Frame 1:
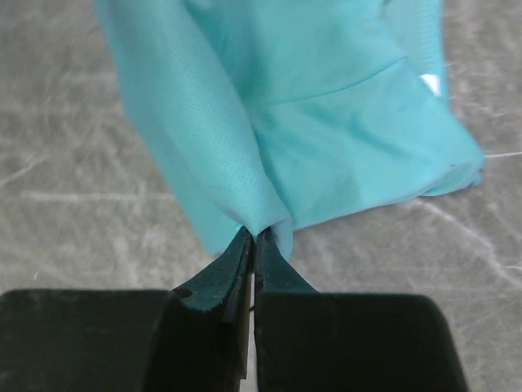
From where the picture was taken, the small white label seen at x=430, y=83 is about 24 cm away.
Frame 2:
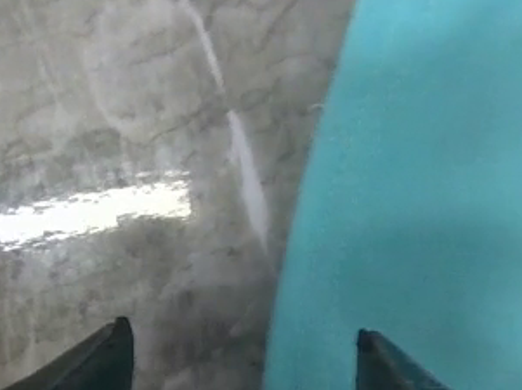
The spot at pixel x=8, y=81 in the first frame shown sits 28 cm from the camera.
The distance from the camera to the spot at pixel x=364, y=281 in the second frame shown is 17 cm.
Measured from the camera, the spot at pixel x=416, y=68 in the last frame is 17 cm away.
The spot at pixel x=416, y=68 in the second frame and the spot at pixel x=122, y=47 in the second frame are 7 cm apart.
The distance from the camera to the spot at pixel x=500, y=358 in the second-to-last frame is 29 cm.
